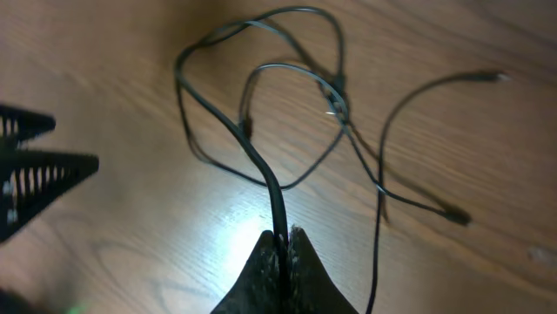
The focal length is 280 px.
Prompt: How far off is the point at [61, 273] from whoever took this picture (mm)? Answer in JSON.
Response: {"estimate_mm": 441}

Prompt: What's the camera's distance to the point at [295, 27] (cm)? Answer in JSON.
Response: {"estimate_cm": 32.2}

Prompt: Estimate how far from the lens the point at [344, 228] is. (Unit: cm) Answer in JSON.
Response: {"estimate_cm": 32.3}

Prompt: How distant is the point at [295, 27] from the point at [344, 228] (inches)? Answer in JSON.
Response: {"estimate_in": 9.3}

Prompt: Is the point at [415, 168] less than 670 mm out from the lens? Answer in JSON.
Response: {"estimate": true}

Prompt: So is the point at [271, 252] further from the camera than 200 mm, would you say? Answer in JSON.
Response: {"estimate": false}

